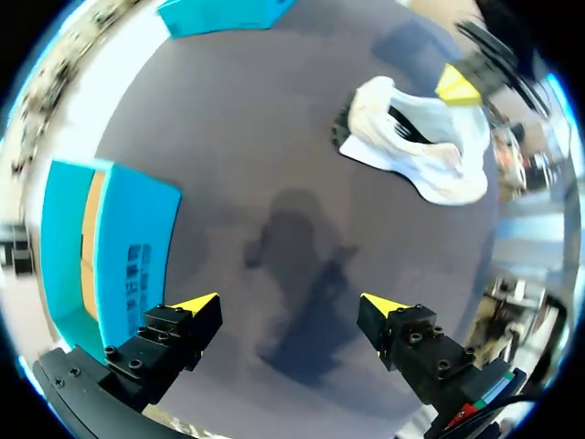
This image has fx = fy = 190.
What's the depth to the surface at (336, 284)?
~25.3 cm

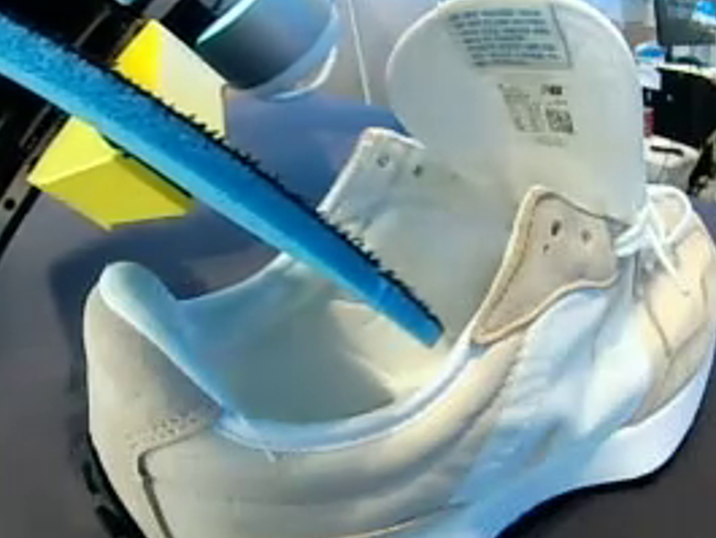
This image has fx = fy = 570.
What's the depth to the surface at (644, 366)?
~17.7 cm

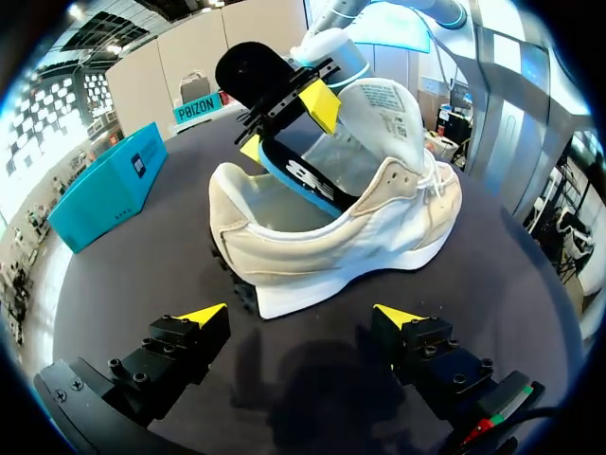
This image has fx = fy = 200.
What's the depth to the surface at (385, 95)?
~10.3 cm

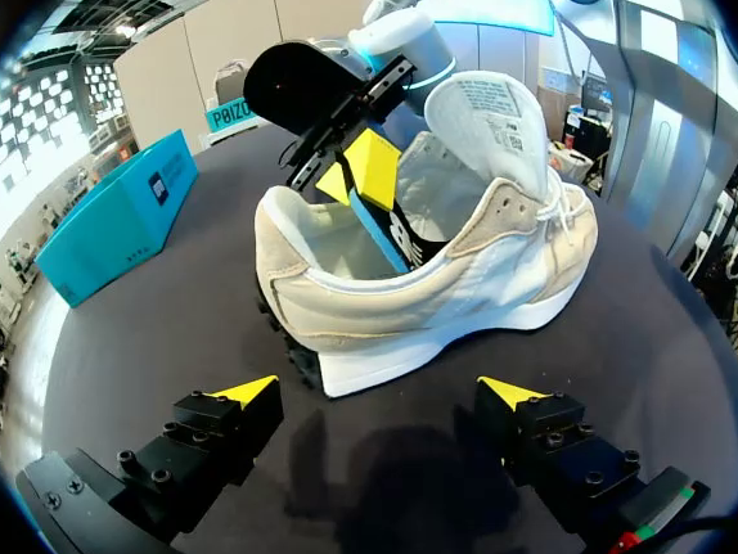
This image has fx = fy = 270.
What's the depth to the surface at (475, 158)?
~14.0 cm

